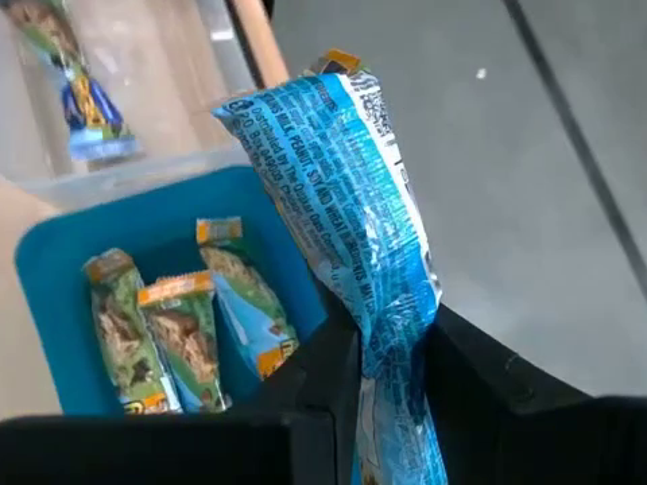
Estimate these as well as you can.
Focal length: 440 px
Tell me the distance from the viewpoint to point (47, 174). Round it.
The camera is 28 cm from point (47, 174).

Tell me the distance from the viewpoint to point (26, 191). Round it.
The camera is 25 cm from point (26, 191).

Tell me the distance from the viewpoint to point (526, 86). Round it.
The camera is 153 cm from point (526, 86).

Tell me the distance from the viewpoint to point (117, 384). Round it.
The camera is 24 cm from point (117, 384).

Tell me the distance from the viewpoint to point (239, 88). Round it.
The camera is 32 cm from point (239, 88).

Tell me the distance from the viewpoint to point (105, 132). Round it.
The camera is 28 cm from point (105, 132).

